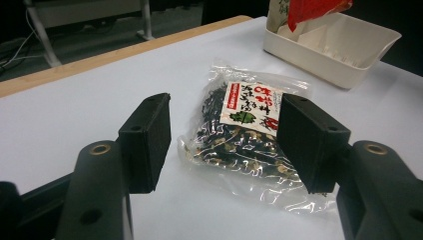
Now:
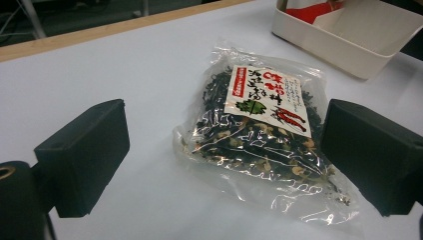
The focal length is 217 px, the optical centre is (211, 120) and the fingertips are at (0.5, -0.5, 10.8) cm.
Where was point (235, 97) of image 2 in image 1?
[229, 109]
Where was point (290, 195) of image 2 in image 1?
[276, 189]
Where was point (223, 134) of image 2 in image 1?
[219, 141]
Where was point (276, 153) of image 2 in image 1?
[264, 155]
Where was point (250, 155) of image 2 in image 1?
[242, 157]
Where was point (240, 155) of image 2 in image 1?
[234, 158]
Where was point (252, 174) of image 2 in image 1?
[243, 172]
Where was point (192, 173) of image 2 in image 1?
[194, 173]
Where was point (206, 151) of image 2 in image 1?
[205, 155]
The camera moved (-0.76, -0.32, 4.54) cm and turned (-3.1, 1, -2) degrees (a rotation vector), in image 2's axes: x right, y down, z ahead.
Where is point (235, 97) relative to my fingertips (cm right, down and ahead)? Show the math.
In image 1: (229, 109)
Lens distortion: small
Without the rotation = (229, 109) rotated by (3.1, -1, 2) degrees = (226, 98)
Shift in x = 226 - 235 = -9 px, too small to triangulate
Estimated depth ≈ 25.6 cm
Right of the camera = (x - centre x) * depth / focal length = (235 - 211) * 25.6 / 217 = 2.8 cm
Down from the camera = (y - centre y) * depth / focal length = (97 - 120) * 25.6 / 217 = -2.7 cm
From the fingertips = (right, down, depth) - fingertips = (2.8, -2.7, 25.6) - (0.5, -0.5, 10.8) = (2.3, -2.2, 14.8) cm
Between the fingers? no
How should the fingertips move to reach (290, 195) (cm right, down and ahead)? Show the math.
In image 1: (276, 189)
Lens distortion: small
Without the rotation = (276, 189) rotated by (3.1, -1, 2) degrees = (269, 178)
Shift in x = 269 - 290 = -21 px
Pixels from centre = 269 - 211 = 58 px
Depth = (focal length * move right - pixels from centre * move ahead) / shift = (217 * (-0.76) - 58 * 4.54) / (-21) = (-164.92 - 263.32) / (-21) = -428.24 / (-21) = 20.4 cm
Right of the camera = (x - centre x) * depth / focal length = (290 - 211) * 20.4 / 217 = 7.4 cm
Down from the camera = (y - centre y) * depth / focal length = (195 - 120) * 20.4 / 217 = 7.1 cm
From the fingertips = (right, down, depth) - fingertips = (7.4, 7.1, 20.4) - (0.5, -0.5, 10.8) = (6.9, 7.6, 9.6) cm
Between the fingers? no
